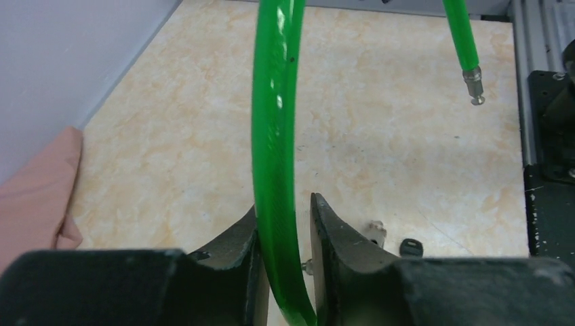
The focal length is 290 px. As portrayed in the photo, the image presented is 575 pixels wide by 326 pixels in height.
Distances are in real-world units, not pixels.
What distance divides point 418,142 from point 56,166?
561mm

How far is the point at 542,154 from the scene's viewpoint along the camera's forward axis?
15.48 inches

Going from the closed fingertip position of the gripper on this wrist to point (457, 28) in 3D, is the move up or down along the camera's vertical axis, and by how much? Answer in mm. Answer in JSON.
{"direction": "up", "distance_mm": 107}

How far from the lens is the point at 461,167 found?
1.336 feet

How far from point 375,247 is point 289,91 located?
4.8cm

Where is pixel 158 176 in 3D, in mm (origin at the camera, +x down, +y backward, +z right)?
(21, -454, -208)

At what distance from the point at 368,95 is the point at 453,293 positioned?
48.8 cm

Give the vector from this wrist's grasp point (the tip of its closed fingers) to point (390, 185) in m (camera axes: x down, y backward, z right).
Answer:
(0.012, -0.256, 0.137)

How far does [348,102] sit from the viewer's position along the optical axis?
48.5 centimetres

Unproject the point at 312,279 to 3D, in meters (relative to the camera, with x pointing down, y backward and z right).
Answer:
(0.140, -0.353, 0.024)

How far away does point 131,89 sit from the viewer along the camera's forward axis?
0.560 m

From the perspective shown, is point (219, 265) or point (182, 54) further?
point (182, 54)

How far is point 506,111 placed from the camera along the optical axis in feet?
1.460

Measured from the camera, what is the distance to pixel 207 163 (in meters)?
0.456

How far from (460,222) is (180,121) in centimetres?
45.5

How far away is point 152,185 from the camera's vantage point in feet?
1.466

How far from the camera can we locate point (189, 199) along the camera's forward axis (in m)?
0.428

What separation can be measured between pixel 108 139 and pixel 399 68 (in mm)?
521

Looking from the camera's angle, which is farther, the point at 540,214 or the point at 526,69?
the point at 526,69

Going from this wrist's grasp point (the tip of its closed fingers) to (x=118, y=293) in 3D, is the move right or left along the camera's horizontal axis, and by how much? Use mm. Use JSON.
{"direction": "left", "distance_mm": 19}

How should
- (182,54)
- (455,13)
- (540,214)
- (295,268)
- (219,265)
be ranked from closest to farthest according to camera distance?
(219,265)
(295,268)
(455,13)
(540,214)
(182,54)

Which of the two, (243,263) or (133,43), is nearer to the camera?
(243,263)

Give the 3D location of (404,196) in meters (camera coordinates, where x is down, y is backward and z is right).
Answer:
(0.045, -0.396, 0.152)

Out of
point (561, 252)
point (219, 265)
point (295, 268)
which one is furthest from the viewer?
point (561, 252)

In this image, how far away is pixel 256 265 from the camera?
8.9cm

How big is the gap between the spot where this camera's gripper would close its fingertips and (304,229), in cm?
24.8

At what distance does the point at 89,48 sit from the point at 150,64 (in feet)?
0.341
